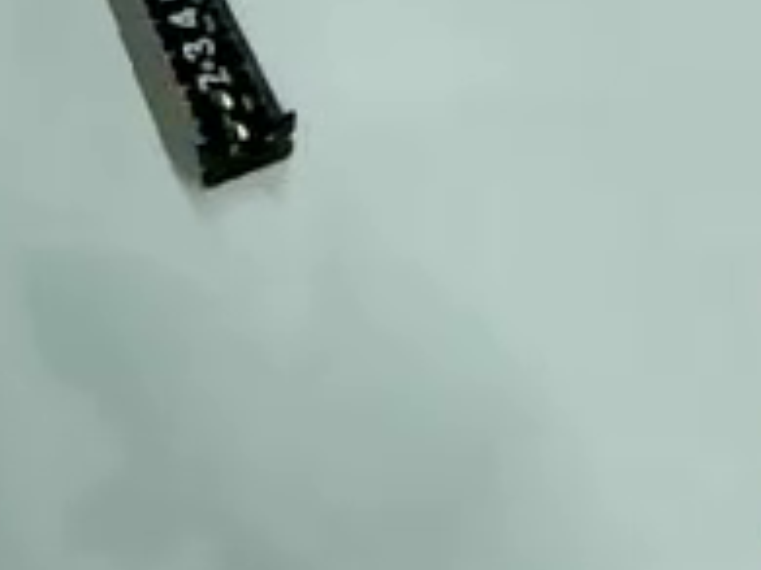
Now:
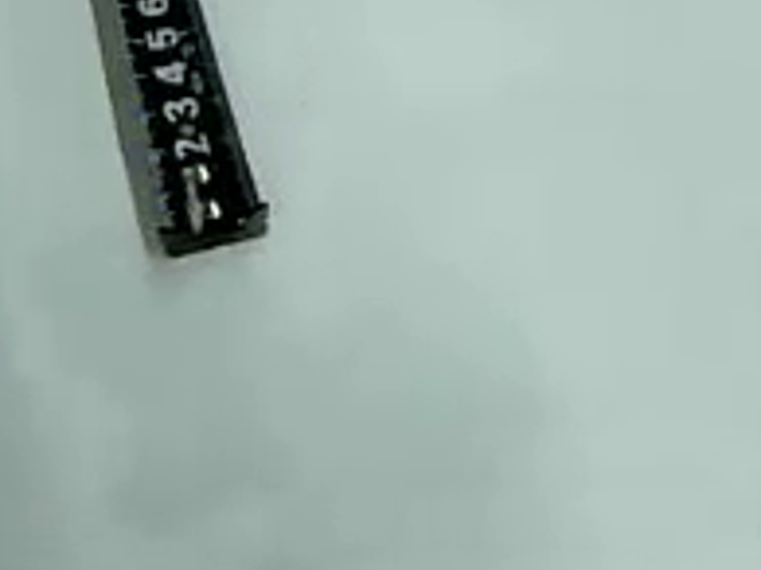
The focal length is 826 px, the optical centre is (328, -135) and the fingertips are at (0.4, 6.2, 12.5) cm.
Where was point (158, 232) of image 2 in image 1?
[195, 166]
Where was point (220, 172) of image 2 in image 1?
[243, 98]
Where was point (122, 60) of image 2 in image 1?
[140, 19]
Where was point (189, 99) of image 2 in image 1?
[204, 39]
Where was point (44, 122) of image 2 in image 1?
[62, 116]
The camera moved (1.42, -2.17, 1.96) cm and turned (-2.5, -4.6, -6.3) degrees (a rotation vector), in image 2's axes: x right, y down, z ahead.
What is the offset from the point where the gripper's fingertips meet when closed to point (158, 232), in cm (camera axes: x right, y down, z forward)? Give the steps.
In image 1: (195, 166)
Lens distortion: too large to triangulate
Depth ≈ 17.1 cm
Right of the camera ≈ -3.8 cm
Down from the camera ≈ 8.3 cm
Offset = (right, down, depth) − fingertips = (-3.8, 8.3, 17.1) − (0.4, 6.2, 12.5) = (-4.2, 2.1, 4.6) cm
Between the fingers? no
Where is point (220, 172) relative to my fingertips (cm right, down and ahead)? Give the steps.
In image 1: (243, 98)
Lens distortion: noticeable, but triangulation still works here
Without the rotation = (243, 98) rotated by (2.5, 4.6, 6.3) degrees = (287, 51)
Parallax in y = 51 − 172 = -121 px
Pixels from centre = 51 − (-135) = 186 px
Depth = (focal length × move down − pixels from centre × move ahead) ÷ parallax = (826 × (-2.17) − 186 × 1.96) ÷ (-121) = (-1792.42 − 364.56) ÷ (-121) = -2156.98 ÷ (-121) = 17.8 cm
Right of the camera ≈ -2.5 cm
Down from the camera ≈ 7.0 cm
Offset = (right, down, depth) − fingertips = (-2.5, 7.0, 17.8) − (0.4, 6.2, 12.5) = (-2.9, 0.8, 5.3) cm
Between the fingers? no
